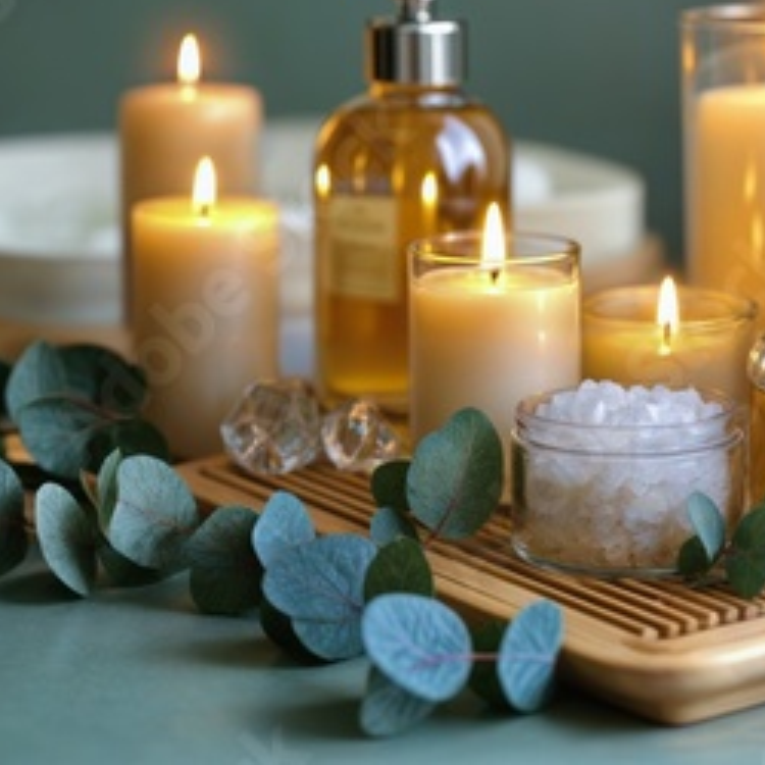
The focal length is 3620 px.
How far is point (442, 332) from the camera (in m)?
1.295
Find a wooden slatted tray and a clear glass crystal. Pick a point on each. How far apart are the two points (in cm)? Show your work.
Wooden slatted tray: pixel (686, 622), depth ≈ 115.9 cm
Clear glass crystal: pixel (273, 426), depth ≈ 135.1 cm
Difference in the image plane ≈ 16.4 cm
Depth difference = 135.1 − 115.9 = 19.2 cm
Straight-line distance = √(difference in the image plane² + depth difference²) = √(16.4² + 19.2²) = 25.3 cm
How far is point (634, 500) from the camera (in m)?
1.196
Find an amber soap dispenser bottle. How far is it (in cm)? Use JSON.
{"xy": [399, 179], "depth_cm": 140.4}
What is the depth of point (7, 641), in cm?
120.3
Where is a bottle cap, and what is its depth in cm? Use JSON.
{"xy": [414, 19], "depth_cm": 139.7}
